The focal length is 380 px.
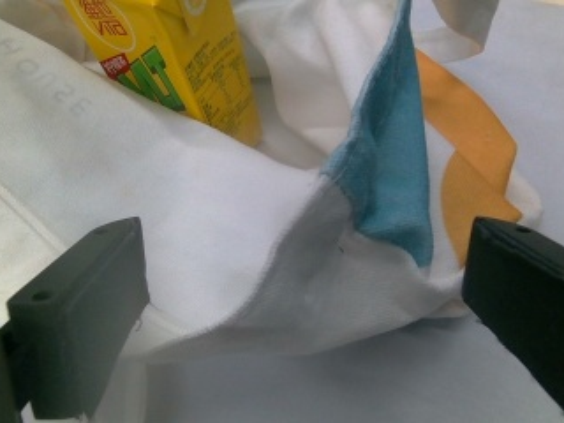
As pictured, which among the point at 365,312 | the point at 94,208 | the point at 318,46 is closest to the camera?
the point at 365,312

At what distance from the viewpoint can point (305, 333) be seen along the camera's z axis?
9.8cm

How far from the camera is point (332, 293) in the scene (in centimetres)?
10.4

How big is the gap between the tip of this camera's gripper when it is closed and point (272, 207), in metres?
0.04

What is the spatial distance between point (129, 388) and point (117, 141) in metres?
0.11

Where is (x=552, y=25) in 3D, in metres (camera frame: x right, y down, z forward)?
(0.203, -0.140, 0.293)

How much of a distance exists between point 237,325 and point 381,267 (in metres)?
0.05

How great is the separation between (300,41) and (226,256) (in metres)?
0.10

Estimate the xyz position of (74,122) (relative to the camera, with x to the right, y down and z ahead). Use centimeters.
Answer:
(-9.0, -3.9, 16.3)

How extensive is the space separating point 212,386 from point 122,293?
0.321 feet

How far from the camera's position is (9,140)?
15.5 cm

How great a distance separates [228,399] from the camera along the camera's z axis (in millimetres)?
157

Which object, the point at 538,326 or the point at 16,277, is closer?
the point at 538,326

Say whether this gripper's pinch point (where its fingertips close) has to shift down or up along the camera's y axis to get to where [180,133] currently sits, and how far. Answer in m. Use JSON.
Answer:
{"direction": "up", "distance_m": 0.042}

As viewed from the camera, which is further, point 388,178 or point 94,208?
point 94,208

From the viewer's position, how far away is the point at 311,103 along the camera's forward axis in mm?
194

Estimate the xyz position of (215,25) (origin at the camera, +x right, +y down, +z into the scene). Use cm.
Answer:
(-2.8, -8.0, 16.2)

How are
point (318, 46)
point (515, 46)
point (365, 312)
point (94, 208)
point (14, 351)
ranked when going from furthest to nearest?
point (515, 46), point (318, 46), point (94, 208), point (365, 312), point (14, 351)

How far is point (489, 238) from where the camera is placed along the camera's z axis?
8.4 cm

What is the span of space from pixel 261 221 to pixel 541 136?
18.6cm

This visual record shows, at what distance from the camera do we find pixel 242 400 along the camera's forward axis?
15.6 centimetres

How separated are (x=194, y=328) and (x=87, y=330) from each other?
0.07 meters

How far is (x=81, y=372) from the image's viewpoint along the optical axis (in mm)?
62

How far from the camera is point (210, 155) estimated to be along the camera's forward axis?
16.4 cm

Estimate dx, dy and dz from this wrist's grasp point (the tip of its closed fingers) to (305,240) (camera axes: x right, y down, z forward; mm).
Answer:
(1, 1, -19)

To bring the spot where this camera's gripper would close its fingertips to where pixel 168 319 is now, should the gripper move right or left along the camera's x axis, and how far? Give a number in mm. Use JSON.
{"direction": "left", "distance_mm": 43}

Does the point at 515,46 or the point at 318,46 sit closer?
the point at 318,46
